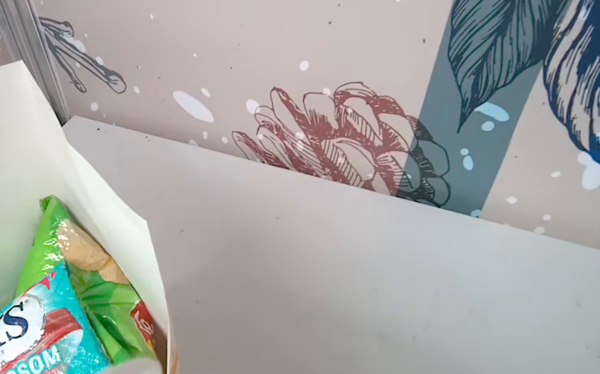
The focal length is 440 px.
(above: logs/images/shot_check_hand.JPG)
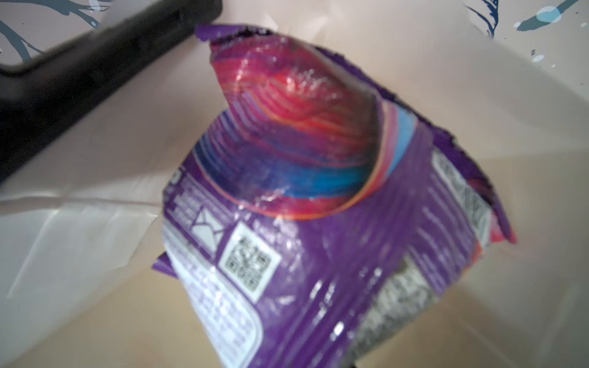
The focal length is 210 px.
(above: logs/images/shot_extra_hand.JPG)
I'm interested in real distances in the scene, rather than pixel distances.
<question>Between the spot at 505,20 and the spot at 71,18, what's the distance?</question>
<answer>~81.1 cm</answer>
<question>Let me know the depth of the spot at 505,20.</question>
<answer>~32.1 cm</answer>
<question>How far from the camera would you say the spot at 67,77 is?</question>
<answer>~5.0 cm</answer>
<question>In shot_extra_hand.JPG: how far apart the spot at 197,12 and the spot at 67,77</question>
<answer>~4.2 cm</answer>
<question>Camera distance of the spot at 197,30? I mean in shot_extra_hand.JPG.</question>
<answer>~6.7 cm</answer>
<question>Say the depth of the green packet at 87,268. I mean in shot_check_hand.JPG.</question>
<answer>~25.1 cm</answer>
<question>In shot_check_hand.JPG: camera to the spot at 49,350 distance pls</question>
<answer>~20.5 cm</answer>
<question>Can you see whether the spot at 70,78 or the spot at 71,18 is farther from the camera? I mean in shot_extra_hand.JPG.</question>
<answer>the spot at 71,18</answer>
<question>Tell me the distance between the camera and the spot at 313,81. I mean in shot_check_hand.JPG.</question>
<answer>~54.6 cm</answer>
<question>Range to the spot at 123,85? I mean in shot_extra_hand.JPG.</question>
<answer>~6.0 cm</answer>
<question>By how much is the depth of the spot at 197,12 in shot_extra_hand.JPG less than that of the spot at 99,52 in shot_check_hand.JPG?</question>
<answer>54.4 cm</answer>
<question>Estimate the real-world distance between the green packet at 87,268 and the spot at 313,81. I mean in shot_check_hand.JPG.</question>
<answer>~36.2 cm</answer>
